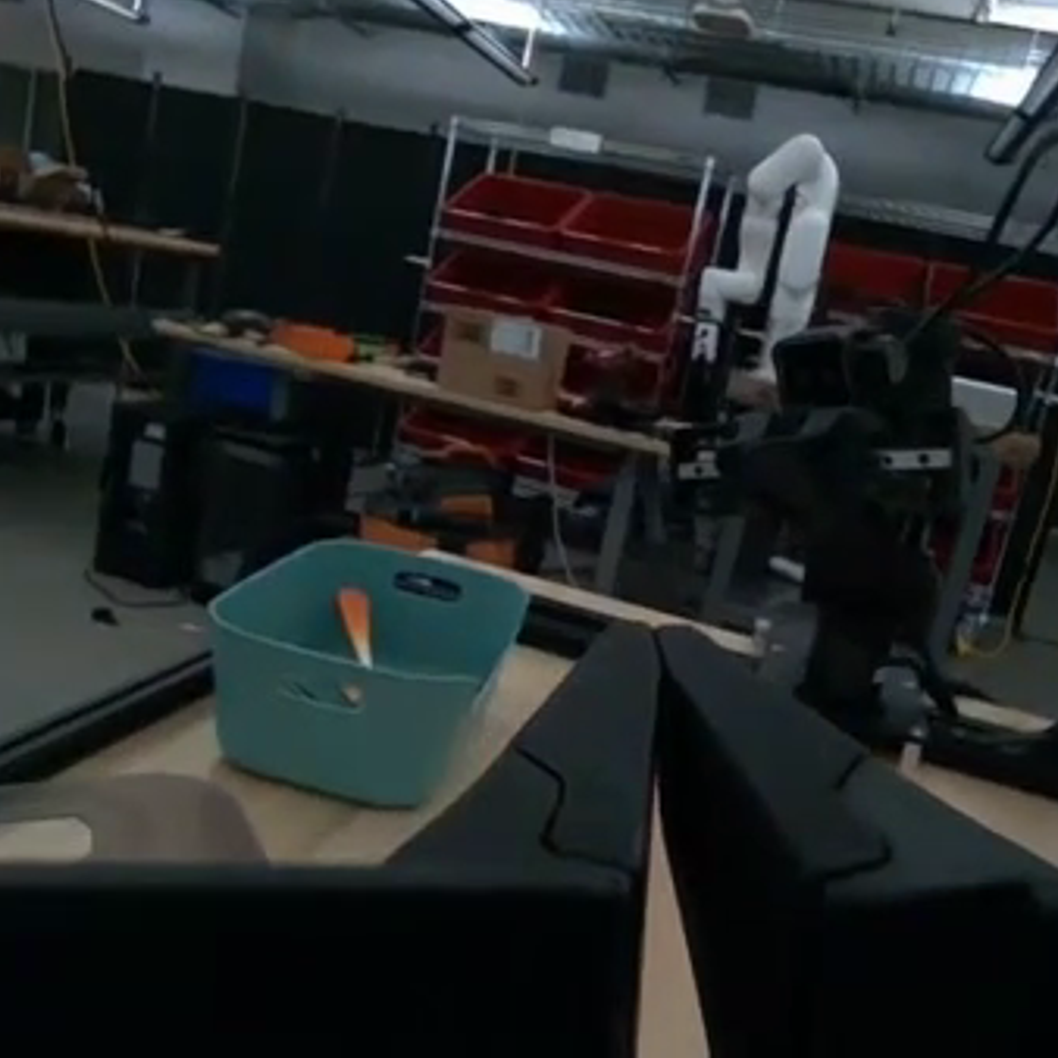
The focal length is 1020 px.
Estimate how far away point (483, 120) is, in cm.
442.6
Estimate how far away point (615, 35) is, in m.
4.389
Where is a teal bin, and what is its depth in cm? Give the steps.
Pixel: (339, 727)
Edge pixels: (213, 634), (483, 702)
Size in pixels = √((483 − 213)² + (702 − 634)²) = 278 px
Real size ≈ 13.4 cm
Distance = focal length × real size ÷ size in pixels = 1020 × 13.4 ÷ 278 = 49.2 cm
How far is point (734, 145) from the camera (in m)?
4.436
